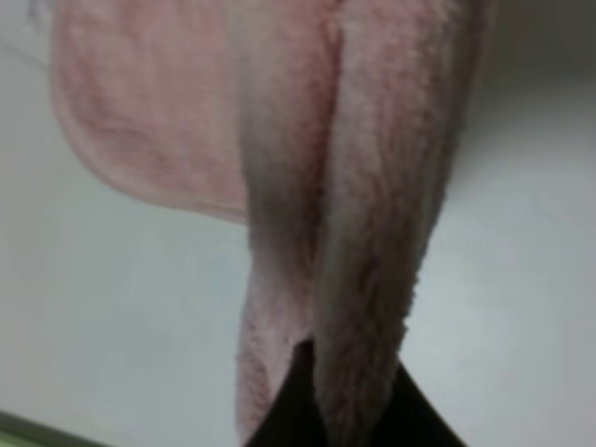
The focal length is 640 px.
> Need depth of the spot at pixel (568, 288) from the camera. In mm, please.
228 millimeters.
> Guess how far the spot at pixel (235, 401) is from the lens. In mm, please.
302 millimeters.
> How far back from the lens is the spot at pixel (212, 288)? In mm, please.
290 millimeters.
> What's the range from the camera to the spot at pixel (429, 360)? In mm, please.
258 millimeters.
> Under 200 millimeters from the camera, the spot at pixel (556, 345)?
No.
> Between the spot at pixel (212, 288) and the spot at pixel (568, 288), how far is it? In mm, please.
149 millimeters.
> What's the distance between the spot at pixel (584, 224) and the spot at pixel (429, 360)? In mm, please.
82 millimeters.
